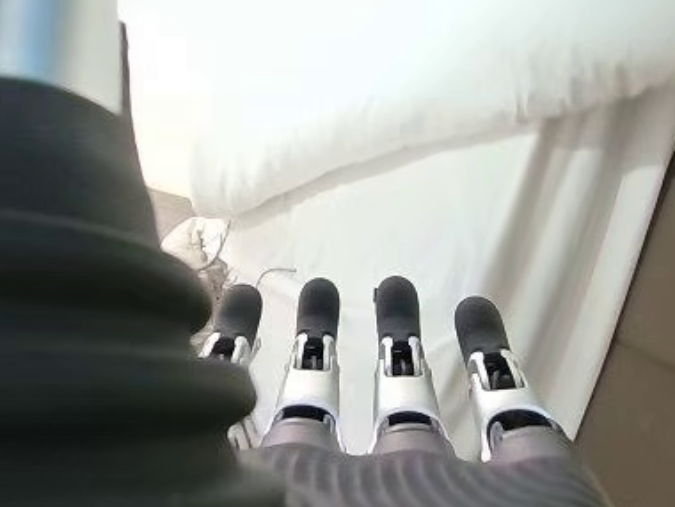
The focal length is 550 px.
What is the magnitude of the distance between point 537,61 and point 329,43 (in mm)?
345

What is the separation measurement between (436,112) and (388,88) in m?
0.07

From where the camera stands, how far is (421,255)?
61.7cm

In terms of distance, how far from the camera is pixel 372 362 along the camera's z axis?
643mm

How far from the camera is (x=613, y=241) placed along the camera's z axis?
0.56 m

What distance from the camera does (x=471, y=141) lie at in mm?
577

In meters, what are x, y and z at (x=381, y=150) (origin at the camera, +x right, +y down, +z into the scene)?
(0.055, -0.130, 0.688)

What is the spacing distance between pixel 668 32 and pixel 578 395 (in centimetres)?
33.3

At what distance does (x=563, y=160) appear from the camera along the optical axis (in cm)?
53.7

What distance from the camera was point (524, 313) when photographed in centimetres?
54.8

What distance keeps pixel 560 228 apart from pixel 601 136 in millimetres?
95

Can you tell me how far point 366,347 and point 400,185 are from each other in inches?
7.85

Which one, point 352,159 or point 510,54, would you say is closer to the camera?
point 510,54

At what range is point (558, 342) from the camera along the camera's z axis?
1.830 feet

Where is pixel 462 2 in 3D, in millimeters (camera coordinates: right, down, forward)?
(123, -247, 536)

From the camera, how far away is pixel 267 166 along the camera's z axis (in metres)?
0.90

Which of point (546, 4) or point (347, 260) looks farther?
point (347, 260)

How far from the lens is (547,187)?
1.767 ft

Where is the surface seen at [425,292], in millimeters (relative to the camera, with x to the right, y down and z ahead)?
(93, 40, 596)

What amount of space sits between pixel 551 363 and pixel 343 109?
36.9 cm

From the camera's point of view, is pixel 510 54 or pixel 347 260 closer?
pixel 510 54
